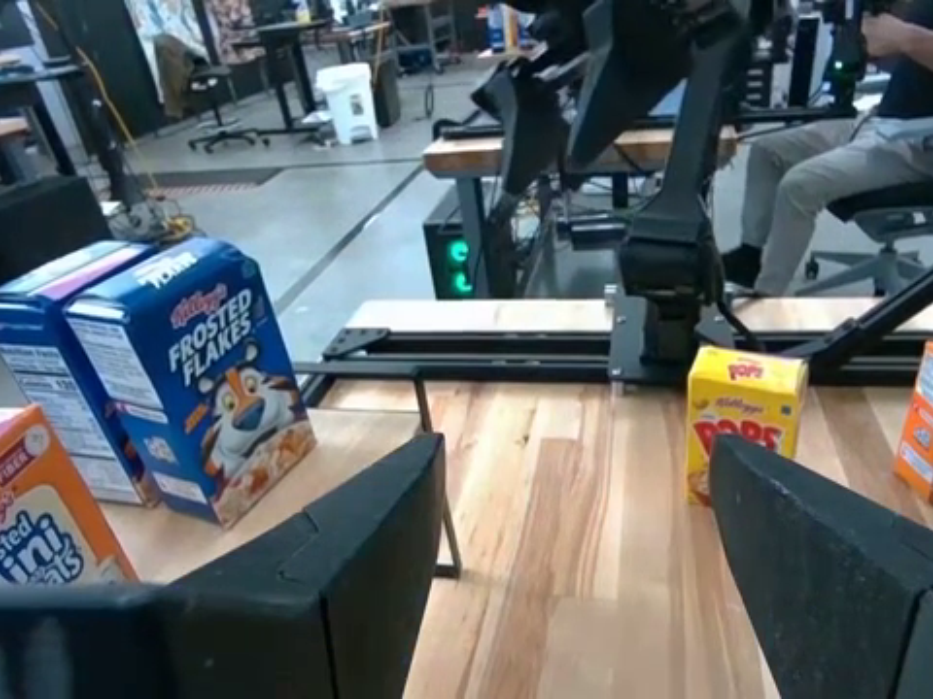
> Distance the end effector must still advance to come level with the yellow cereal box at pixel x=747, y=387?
Approx. 29.3 centimetres
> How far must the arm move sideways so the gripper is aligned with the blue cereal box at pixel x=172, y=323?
Left: 16.5 centimetres
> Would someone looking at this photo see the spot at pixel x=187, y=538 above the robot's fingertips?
No
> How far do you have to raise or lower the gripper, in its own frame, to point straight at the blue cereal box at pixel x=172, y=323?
Down: 2.4 centimetres
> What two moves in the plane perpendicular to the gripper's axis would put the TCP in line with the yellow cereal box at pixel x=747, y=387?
Right: 13.5 centimetres and down: 10.9 centimetres
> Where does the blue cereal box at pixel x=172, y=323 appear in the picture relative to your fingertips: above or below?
Above
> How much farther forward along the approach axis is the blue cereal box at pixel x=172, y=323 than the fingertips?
Approx. 16.1 centimetres
